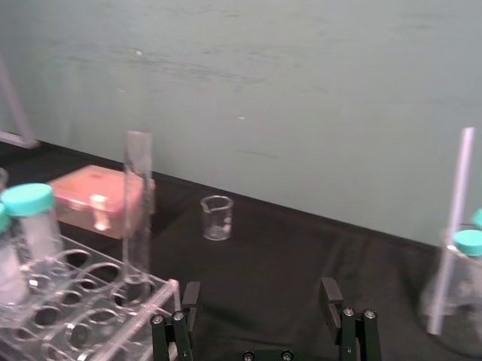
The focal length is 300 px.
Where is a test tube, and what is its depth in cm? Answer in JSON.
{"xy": [138, 163], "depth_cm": 20.0}
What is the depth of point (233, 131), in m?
0.791
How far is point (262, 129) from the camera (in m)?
0.753
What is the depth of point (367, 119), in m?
0.638
